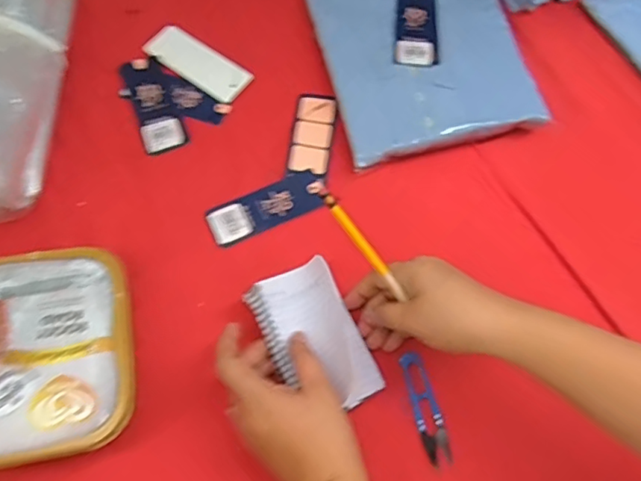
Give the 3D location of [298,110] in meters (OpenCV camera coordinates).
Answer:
(-0.025, -0.142, 0.623)

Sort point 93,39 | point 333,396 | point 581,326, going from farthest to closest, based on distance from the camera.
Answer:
1. point 93,39
2. point 333,396
3. point 581,326

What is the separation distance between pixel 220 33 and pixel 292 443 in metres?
0.465

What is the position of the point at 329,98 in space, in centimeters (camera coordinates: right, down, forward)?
(1.0, -15.6, 62.4)

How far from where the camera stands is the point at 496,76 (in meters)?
0.600

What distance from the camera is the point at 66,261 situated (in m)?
0.484

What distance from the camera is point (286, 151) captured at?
1.974 feet

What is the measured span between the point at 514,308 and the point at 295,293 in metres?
0.190

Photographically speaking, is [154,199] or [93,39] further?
[93,39]

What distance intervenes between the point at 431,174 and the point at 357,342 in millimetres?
187

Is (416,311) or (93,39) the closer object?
(416,311)

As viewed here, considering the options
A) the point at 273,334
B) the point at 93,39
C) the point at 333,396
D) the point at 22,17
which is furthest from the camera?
the point at 93,39

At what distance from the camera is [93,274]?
479 millimetres

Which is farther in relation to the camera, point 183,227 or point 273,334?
point 183,227

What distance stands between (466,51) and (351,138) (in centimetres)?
16.1

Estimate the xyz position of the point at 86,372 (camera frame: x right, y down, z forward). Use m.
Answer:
(-0.186, 0.105, 0.449)

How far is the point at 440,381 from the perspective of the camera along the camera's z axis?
0.522 m

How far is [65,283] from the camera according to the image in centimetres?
47.6

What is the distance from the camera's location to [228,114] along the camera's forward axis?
617 millimetres

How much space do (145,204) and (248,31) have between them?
244 mm

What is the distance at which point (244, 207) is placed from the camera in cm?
57.9

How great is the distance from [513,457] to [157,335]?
0.343m

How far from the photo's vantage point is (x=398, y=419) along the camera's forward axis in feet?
1.675
